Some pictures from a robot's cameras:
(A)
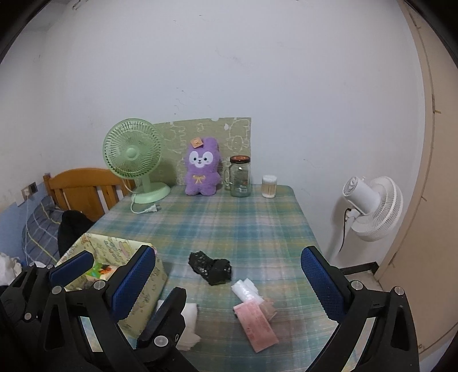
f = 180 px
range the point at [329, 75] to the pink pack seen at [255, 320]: 83.0cm.
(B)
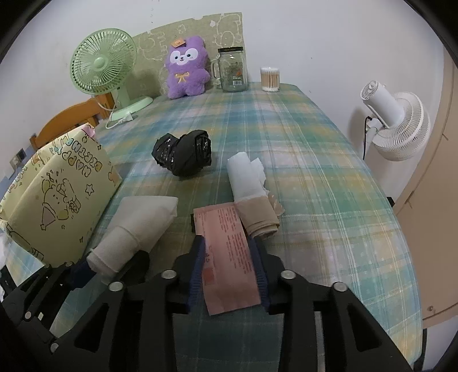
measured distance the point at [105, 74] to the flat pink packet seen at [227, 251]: 54.7cm.
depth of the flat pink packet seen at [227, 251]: 12.7cm.
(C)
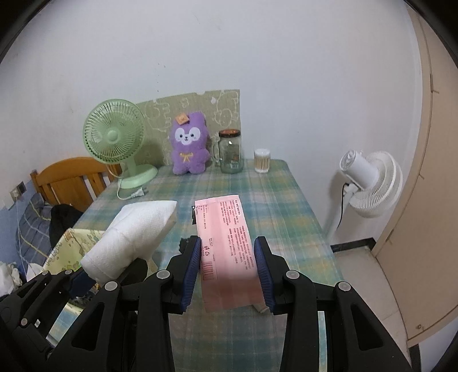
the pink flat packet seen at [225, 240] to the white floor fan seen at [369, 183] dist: 66.6cm.
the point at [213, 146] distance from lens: 66.3cm.
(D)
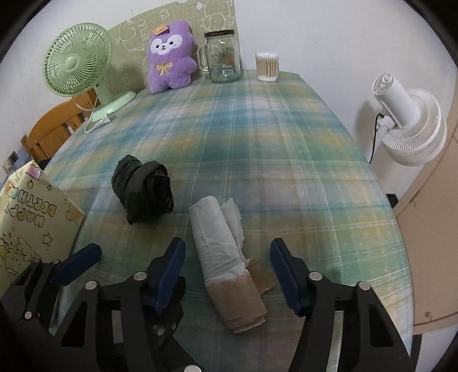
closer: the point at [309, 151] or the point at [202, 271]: The point at [202, 271].
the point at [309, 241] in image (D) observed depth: 12.1cm.
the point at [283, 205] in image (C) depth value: 43.8cm.
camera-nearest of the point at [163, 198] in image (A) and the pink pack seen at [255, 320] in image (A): The pink pack seen at [255, 320] in image (A).
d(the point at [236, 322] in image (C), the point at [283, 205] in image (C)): 30.7cm.
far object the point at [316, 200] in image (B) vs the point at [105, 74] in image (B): The point at [105, 74] in image (B).
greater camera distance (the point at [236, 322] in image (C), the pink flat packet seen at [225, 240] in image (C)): The point at [236, 322] in image (C).
